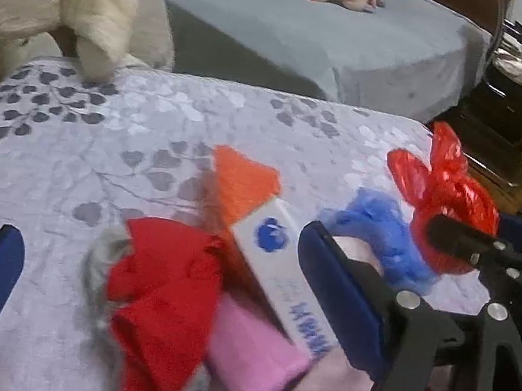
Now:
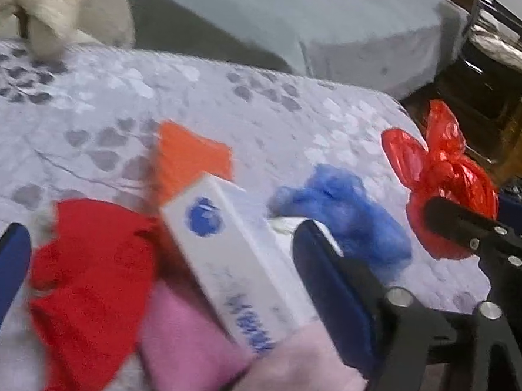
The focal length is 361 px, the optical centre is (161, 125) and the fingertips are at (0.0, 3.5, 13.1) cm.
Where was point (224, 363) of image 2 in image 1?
[286, 365]
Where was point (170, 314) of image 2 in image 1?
[235, 323]
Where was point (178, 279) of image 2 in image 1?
[243, 292]
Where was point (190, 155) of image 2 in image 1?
[243, 177]
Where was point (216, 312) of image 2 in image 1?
[280, 319]
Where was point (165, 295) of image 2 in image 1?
[230, 306]
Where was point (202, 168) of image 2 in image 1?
[264, 190]
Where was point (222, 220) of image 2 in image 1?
[288, 238]
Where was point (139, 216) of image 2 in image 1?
[204, 234]
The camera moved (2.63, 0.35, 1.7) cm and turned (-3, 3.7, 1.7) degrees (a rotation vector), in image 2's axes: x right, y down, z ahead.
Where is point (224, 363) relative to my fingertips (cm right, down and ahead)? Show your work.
Same point in image 1: (286, 365)
Lens distortion: too large to triangulate
Depth by eye ≈ 12.1 cm
Right of the camera ≈ 2.5 cm
Down from the camera ≈ 9.6 cm
Offset = (right, down, depth) - fingertips = (2.5, 9.6, 12.1) - (0.0, 3.5, 13.1) = (2.5, 6.1, -1.0) cm
Between the fingers? no
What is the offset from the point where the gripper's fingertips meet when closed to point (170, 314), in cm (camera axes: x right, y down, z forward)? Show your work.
Same point in image 1: (235, 323)
Lens distortion: too large to triangulate
Depth by eye ≈ 15.3 cm
Right of the camera ≈ 0.4 cm
Down from the camera ≈ 8.9 cm
Offset = (right, down, depth) - fingertips = (0.4, 8.9, 15.3) - (0.0, 3.5, 13.1) = (0.4, 5.4, 2.2) cm
Between the fingers? no
